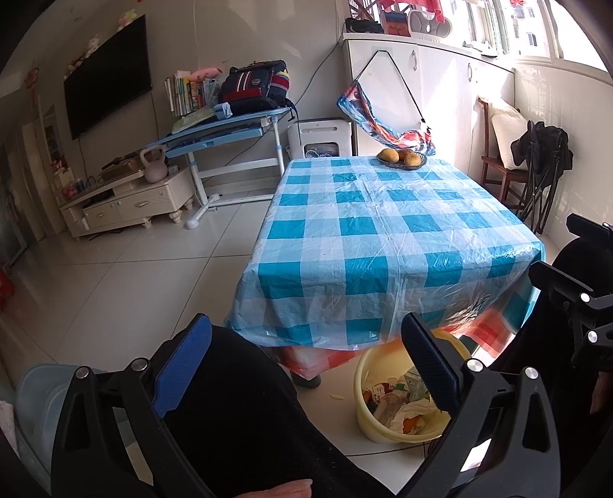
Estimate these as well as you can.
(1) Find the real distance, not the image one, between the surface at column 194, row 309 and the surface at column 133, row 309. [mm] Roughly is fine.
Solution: 364 millimetres
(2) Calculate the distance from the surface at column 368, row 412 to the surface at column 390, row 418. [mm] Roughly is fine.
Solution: 208 millimetres
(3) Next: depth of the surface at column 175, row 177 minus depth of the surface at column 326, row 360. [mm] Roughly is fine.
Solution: 945 millimetres
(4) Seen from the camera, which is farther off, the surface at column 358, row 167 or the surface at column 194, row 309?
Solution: the surface at column 194, row 309
